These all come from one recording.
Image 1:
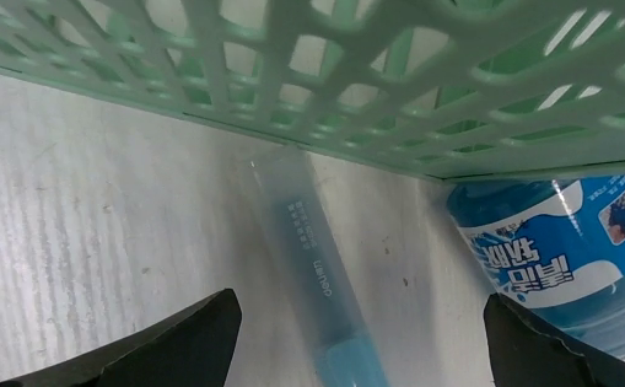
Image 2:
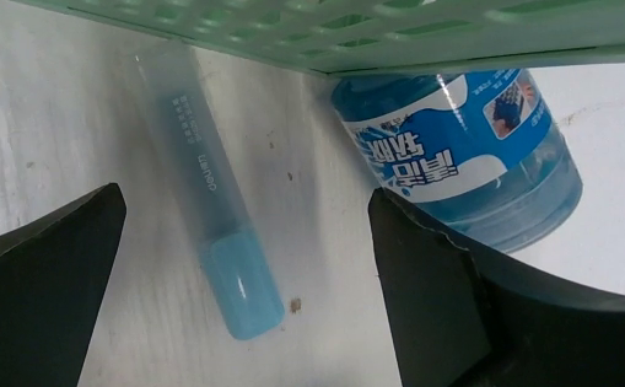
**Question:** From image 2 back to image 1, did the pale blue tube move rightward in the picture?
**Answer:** Yes.

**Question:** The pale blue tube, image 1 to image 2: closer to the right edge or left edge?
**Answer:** Left edge.

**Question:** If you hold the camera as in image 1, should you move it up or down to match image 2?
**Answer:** Down.

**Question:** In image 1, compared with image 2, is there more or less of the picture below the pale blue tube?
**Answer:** Less.

